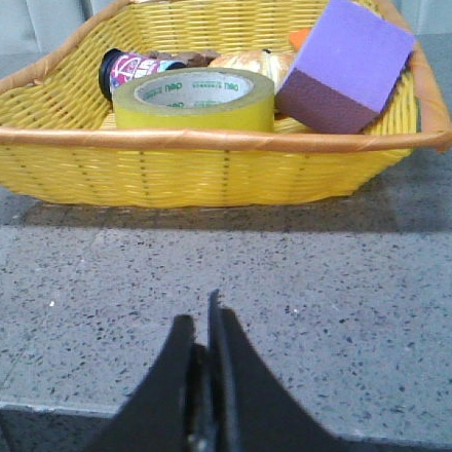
With the gripper as reference, the yellow basket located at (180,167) sits to the left.
To land the fingertips on the pink label, translate the gripper 54 mm to the left, 37 mm up and 361 mm forward.
To reach the purple block, the hand has to go right.
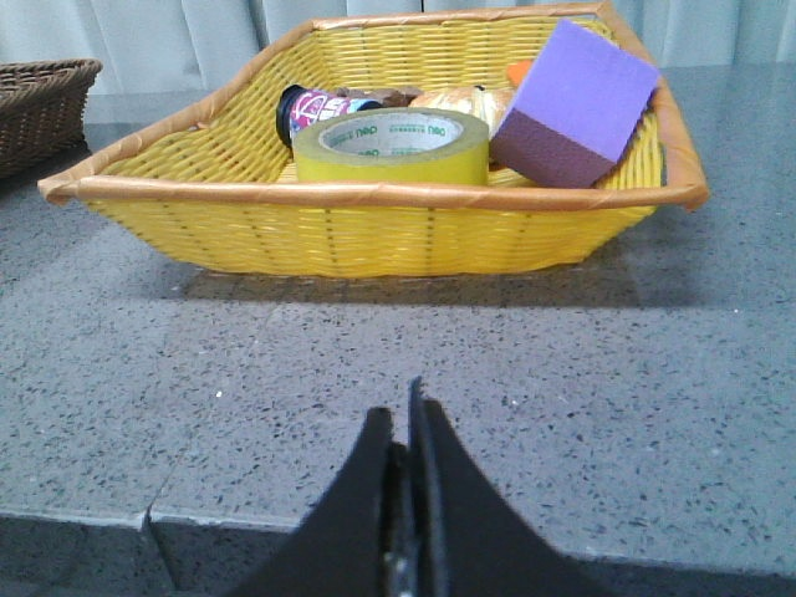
To land the fingertips on the tape, translate the gripper 6 mm to the left, 16 mm up and 299 mm forward.
